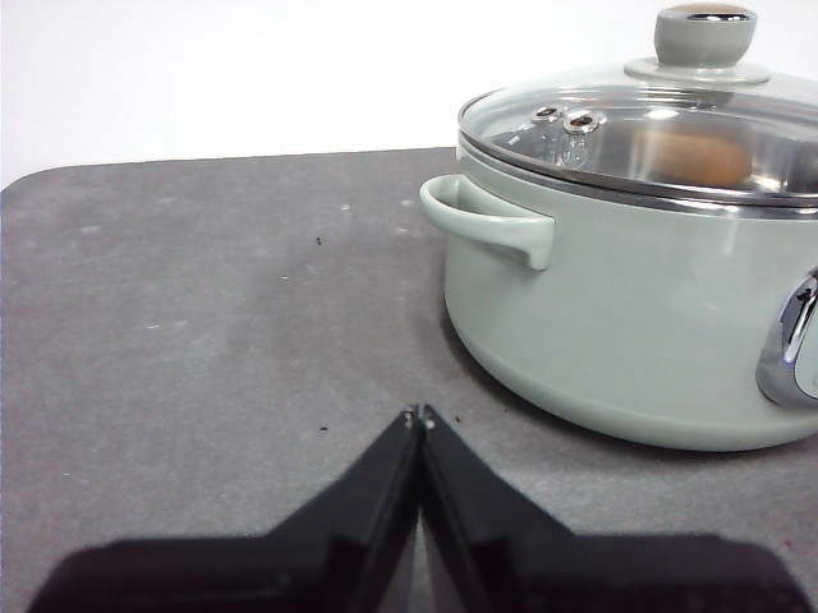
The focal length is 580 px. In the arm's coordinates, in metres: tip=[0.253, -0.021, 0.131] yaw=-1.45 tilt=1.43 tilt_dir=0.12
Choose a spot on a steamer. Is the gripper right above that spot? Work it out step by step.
Steamer: pixel (639, 319)
Where the gripper would land: below the picture
Error right in the picture ~ 0.091 m
Error up in the picture ~ 0.105 m
Picture right, in the arm's axes = (cos(yaw), sin(yaw)) = (cos(-1.45), sin(-1.45)) = (0.121, -0.993)
Picture up, in the arm's axes = (-sin(yaw), cos(yaw)) = (0.993, 0.121)
Move = error right * picture right + error up * picture up = 0.091 * (0.121, -0.993) + 0.105 * (0.993, 0.121) = (0.115, -0.078) m
New position = tip + move = (0.253, -0.021) + (0.115, -0.078) = (0.368, -0.099) m
Distance to move = sqrt(0.115**2 + (-0.078)**2) = 0.139 m
Lined up (within 0.02 m)? 0.139 >= 0.02, so no
